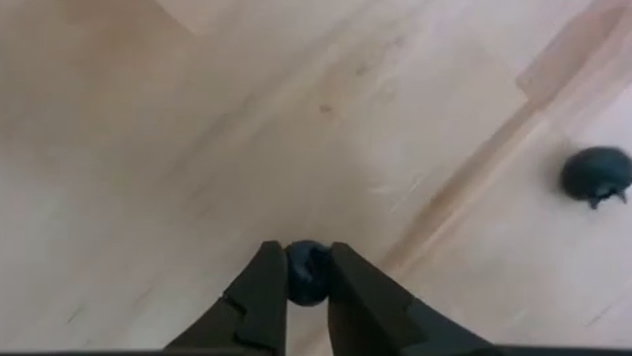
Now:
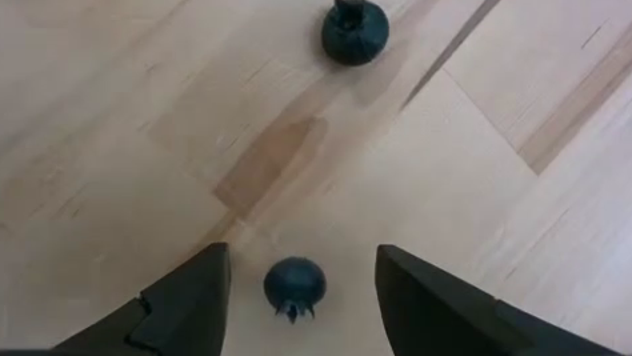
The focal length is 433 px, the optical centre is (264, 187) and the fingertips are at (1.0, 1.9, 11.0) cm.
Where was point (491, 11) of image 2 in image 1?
out of view
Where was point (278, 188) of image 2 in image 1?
[581, 78]
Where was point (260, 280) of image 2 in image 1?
[553, 172]
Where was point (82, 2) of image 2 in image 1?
out of view
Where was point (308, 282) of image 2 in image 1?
[612, 170]
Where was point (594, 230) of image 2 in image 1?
out of view
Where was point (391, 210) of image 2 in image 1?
out of view
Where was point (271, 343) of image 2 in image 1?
[559, 230]
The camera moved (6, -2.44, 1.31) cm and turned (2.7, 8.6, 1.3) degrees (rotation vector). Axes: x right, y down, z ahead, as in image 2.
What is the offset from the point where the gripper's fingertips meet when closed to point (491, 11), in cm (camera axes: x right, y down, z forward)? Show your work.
Same point in image 1: out of view, so can't triangulate
Estimated depth ≈ 11.0 cm
Right of the camera = (x - centre x) · depth / focal length = (491 - 264) · 11.0 / 433 = 5.8 cm
Down from the camera = (y - centre y) · depth / focal length = (11 - 187) · 11.0 / 433 = -4.5 cm
Offset = (right, down, depth) - fingertips = (5.8, -4.5, 11.0) - (1.0, 1.9, 11.0) = (4.8, -6.4, 0.0) cm
Would closing now pinch that exact spot? no
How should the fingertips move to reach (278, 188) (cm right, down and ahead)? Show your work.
Same point in image 1: (581, 78)
Lens distortion: small
With the camera's turn undone = (581, 78) rotated by (-2.7, -8.6, -1.3) degrees = (486, 102)
Parallax in x = 486 - 278 = 208 px
Pixels from centre = 486 - 264 = 222 px
Depth = (focal length · move right - pixels from centre · move ahead) / parallax = (433 · 6 - 222 · 1.31) / 208 = (2598 - 290.82) / 208 = 2307.18 / 208 = 11.1 cm
Right of the camera = (x - centre x) · depth / focal length = (278 - 264) · 11.1 / 433 = 0.4 cm
Down from the camera = (y - centre y) · depth / focal length = (188 - 187) · 11.1 / 433 = 0.0 cm
Offset = (right, down, depth) - fingertips = (0.4, 0.0, 11.1) - (1.0, 1.9, 11.0) = (-0.6, -1.9, 0.1) cm
Would closing now pinch that exact spot? maybe
